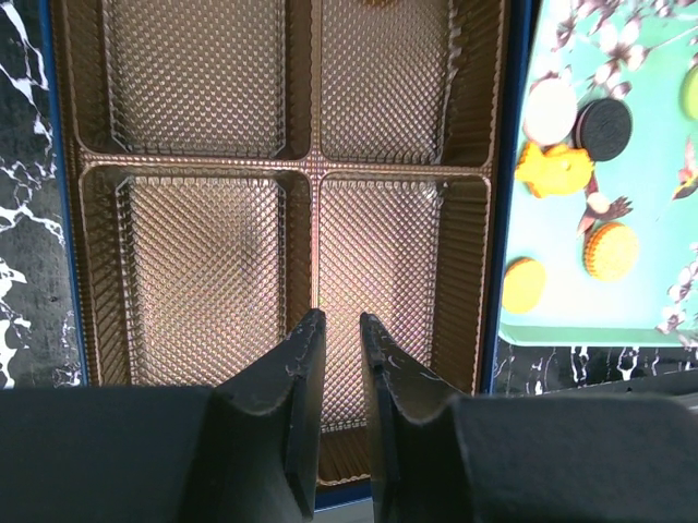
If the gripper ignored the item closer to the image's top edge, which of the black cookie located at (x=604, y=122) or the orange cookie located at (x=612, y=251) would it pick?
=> the orange cookie
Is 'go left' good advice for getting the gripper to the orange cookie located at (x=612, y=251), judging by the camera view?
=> no
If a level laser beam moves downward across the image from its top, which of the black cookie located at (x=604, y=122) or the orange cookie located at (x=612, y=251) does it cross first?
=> the black cookie
